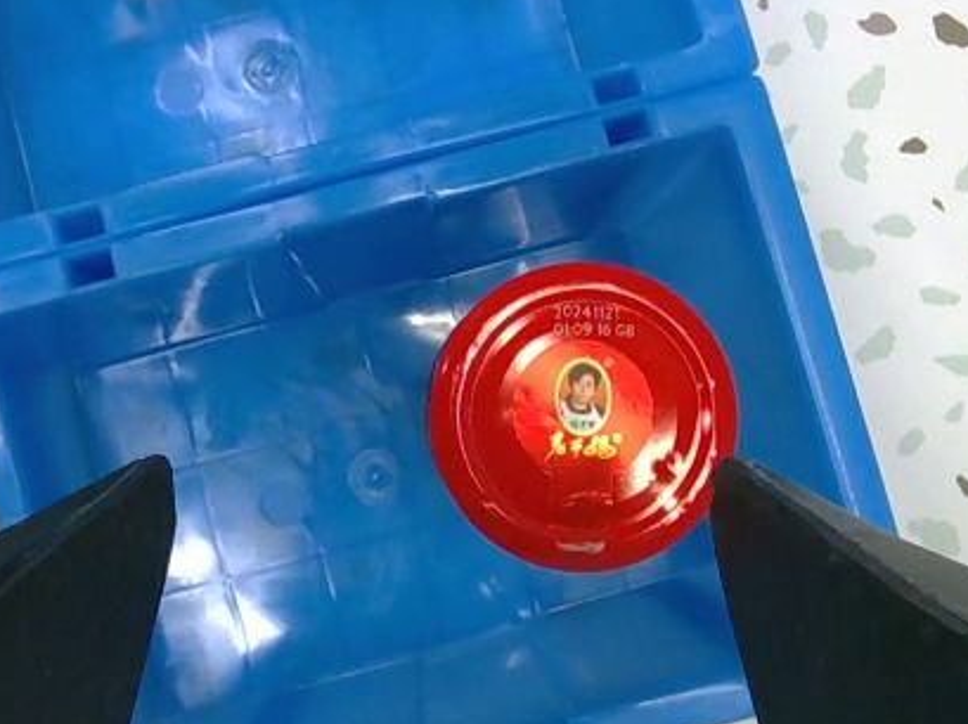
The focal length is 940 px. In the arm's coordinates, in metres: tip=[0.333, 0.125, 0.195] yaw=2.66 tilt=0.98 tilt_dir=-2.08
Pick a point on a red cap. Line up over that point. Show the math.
Red cap: at (581, 419)
Going straight down, the gripper lands at: (434, 478)
Offset right in the picture ≈ 0.030 m
Offset up in the picture ≈ 0.012 m
Picture right, in the arm's axes = (cos(yaw), sin(yaw)) = (cos(2.66), sin(2.66)) = (-0.886, 0.463)
Picture up, in the arm's axes = (-sin(yaw), cos(yaw)) = (-0.463, -0.886)
Move = offset right × picture right + offset up × picture up = 0.030 × (-0.886, 0.463) + 0.012 × (-0.463, -0.886) = (-0.032, 0.003) m
New position = tip + move = (0.333, 0.125) + (-0.032, 0.003) = (0.301, 0.128) m
Length of the move = √((-0.032)² + 0.003²) = 0.032 m
Lined up before the move (within 0.02 m)? 0.032 ≥ 0.02, so no
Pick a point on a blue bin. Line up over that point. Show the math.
Blue bin: at (270, 69)
Going straight down, the gripper lands at: (434, 478)
Offset right in the picture ≈ -0.058 m
Offset up in the picture ≈ 0.145 m
Picture right, in the arm's axes = (cos(yaw), sin(yaw)) = (cos(2.66), sin(2.66)) = (-0.886, 0.463)
Picture up, in the arm's axes = (-sin(yaw), cos(yaw)) = (-0.463, -0.886)
Move = offset right × picture right + offset up × picture up = -0.058 × (-0.886, 0.463) + 0.145 × (-0.463, -0.886) = (-0.016, -0.155) m
New position = tip + move = (0.333, 0.125) + (-0.016, -0.155) = (0.317, -0.030) m
Length of the move = √((-0.016)² + (-0.155)²) = 0.156 m
Lined up before the move (within 0.02 m)? 0.156 ≥ 0.02, so no
